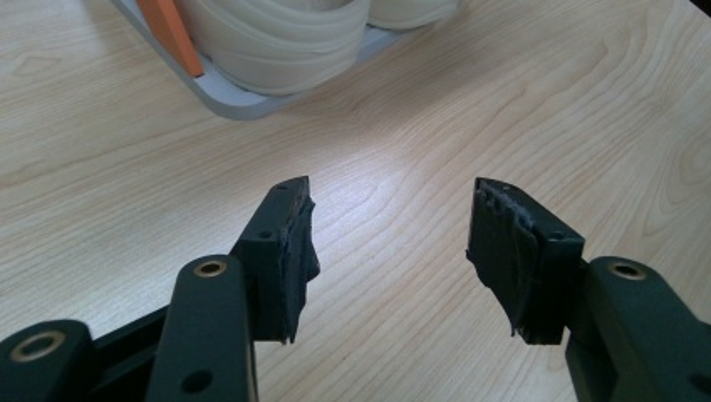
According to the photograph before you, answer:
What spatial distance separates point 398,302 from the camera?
0.179 m

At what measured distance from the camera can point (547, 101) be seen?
27.7 centimetres

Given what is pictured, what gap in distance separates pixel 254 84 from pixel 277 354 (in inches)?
5.26

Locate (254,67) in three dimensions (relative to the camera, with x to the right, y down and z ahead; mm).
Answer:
(-51, -67, 181)

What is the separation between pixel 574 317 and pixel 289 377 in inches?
4.66

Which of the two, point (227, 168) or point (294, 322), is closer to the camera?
point (294, 322)

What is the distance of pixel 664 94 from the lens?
0.323 m

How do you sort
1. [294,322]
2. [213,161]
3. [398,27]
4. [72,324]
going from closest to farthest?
[72,324] < [294,322] < [213,161] < [398,27]

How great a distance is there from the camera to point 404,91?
24.3 centimetres

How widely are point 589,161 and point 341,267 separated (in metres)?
0.201

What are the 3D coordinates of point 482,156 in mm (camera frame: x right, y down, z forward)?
(82, -29, 235)

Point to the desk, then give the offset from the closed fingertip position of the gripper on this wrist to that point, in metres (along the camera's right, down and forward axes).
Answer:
(503, 101), offset (0.098, -0.075, 0.152)

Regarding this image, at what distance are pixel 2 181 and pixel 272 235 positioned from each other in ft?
0.523

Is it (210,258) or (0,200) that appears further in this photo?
(0,200)

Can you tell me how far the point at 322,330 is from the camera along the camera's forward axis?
0.540ft

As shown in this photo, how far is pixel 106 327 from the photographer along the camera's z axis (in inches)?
5.67

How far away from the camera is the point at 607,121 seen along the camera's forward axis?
0.936 feet

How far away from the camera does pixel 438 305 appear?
184 millimetres
